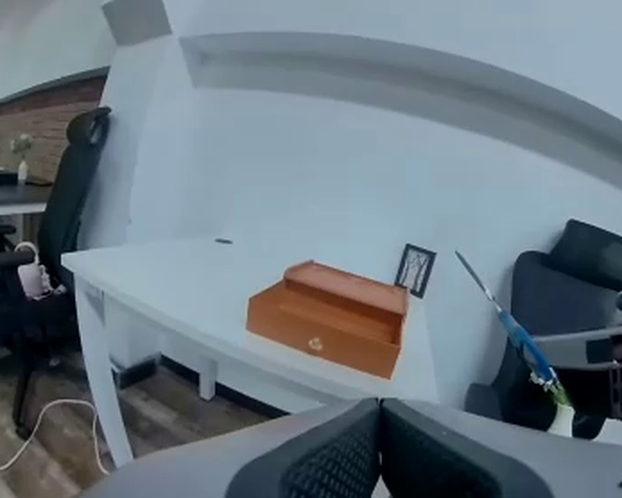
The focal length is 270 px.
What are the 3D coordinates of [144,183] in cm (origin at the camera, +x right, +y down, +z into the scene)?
(-81.1, -31.7, 126.9)

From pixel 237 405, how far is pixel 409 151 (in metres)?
1.532

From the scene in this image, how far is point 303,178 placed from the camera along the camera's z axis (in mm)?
1142

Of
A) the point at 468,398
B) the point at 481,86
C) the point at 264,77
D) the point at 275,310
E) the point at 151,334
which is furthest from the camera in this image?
the point at 151,334

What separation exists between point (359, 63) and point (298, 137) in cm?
40.5

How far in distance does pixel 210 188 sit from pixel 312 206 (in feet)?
1.755

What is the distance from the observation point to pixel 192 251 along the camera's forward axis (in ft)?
3.186

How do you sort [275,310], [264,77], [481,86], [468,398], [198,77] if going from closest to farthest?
[275,310] < [468,398] < [481,86] < [264,77] < [198,77]

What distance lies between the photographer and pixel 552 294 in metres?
0.732

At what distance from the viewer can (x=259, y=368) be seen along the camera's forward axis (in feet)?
1.460

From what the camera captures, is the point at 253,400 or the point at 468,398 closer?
the point at 468,398

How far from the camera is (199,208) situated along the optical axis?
1.346 m

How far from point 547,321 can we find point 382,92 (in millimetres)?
1115

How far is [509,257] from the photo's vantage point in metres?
0.866

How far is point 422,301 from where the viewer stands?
90.7 cm

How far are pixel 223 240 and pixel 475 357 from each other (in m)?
1.202

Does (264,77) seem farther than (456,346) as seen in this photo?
Yes

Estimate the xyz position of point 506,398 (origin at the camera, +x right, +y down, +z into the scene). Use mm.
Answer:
(693, 556, 732)

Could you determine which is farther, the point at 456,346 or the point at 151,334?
the point at 151,334

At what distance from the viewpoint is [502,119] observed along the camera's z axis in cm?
83.7

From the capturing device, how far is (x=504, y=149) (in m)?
0.846

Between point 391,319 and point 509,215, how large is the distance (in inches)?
28.33

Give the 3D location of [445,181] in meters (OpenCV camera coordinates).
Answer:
(0.503, -0.269, 0.939)
